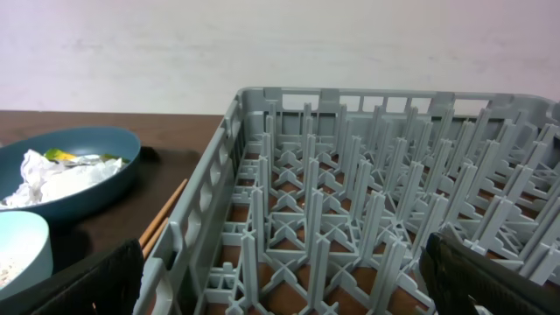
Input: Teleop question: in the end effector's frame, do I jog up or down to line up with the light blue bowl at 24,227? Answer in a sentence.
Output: Move the gripper down.
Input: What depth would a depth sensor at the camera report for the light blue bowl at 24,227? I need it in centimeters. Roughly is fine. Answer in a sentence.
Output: The depth is 28cm.
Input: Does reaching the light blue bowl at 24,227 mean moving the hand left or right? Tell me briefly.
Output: Left, that's it.
